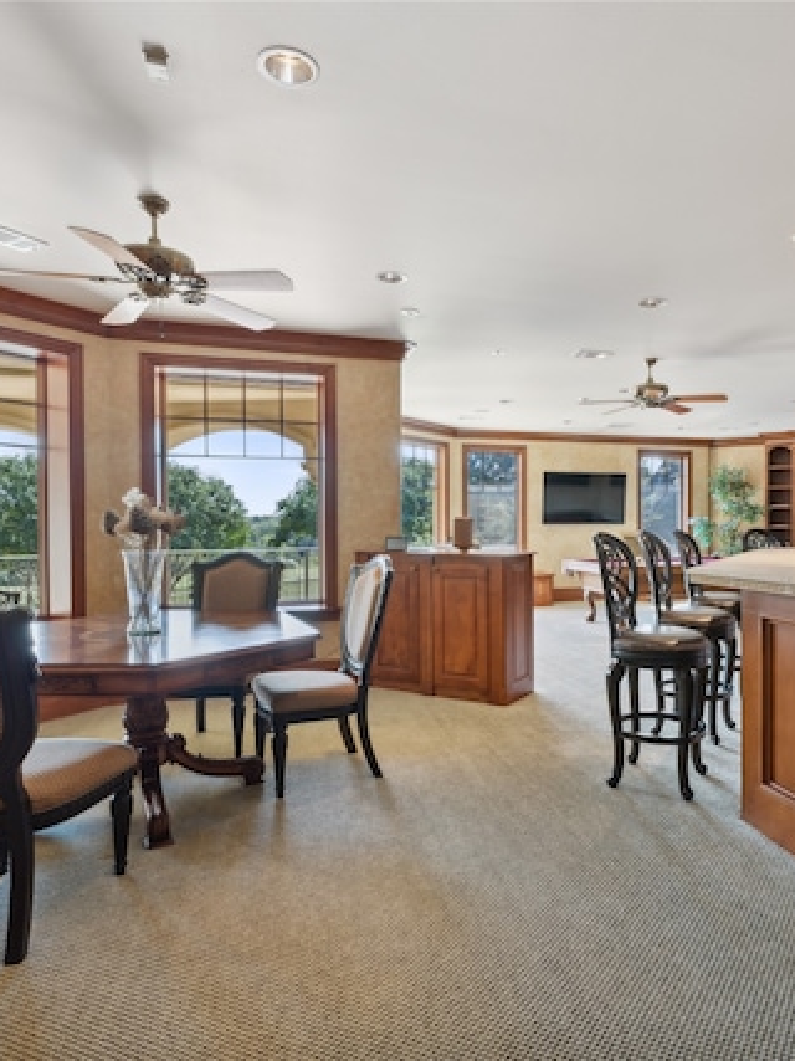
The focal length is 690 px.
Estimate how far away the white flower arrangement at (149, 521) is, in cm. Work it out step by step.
Edge pixels: (110, 510), (166, 544)
True span ~ 28.6 cm
Apparent span = sqrt((166 - 110)**2 + (544 - 510)**2) = 66 px
Distance = focal length * true span / apparent span = 690 * 28.6 / 66 = 299.0 cm
